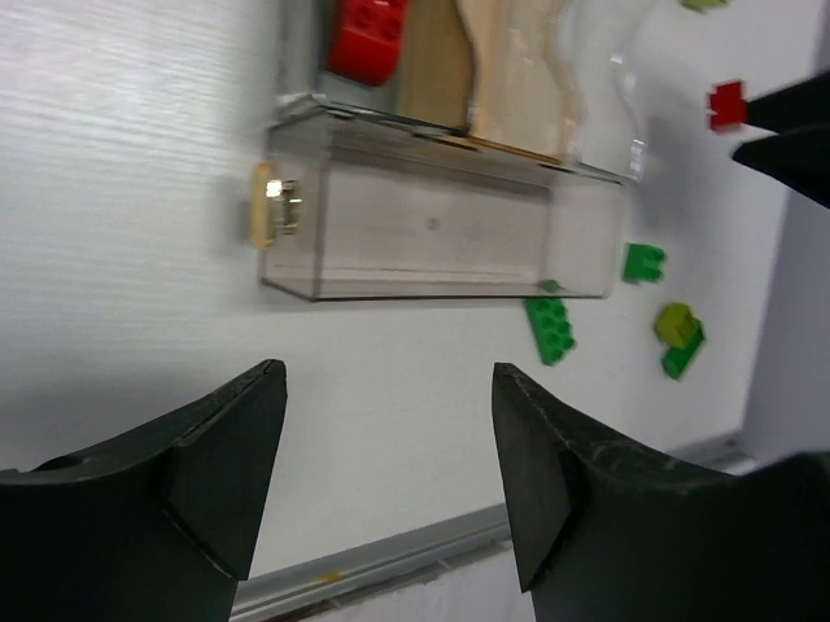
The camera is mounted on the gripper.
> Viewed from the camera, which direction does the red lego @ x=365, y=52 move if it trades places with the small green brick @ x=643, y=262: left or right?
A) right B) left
A
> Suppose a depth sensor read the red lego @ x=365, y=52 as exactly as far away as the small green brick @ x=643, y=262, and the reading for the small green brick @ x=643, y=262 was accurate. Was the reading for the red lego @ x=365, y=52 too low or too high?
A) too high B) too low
A
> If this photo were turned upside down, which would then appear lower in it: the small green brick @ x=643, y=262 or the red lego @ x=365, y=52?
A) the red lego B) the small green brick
A
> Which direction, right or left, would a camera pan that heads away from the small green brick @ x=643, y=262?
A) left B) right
A
